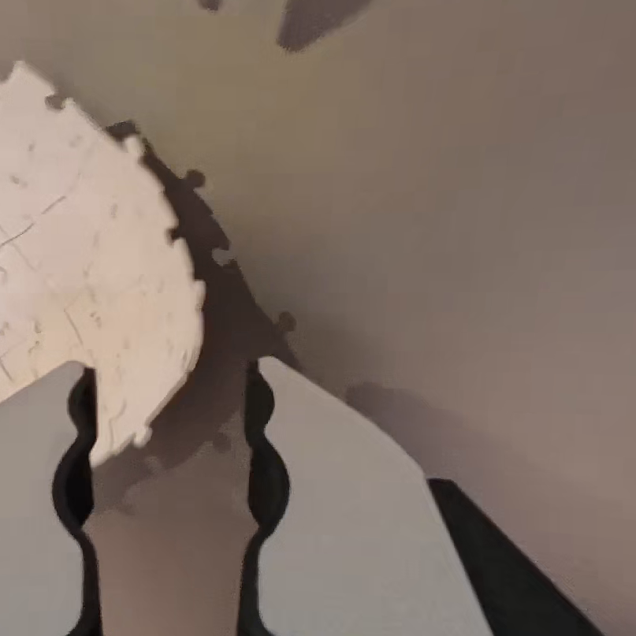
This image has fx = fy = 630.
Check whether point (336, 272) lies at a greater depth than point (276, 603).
yes
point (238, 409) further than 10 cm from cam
yes
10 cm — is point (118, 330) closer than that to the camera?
no
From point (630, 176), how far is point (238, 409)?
11.1 cm
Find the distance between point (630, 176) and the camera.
17.2 cm
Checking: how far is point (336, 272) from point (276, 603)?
12.2 cm
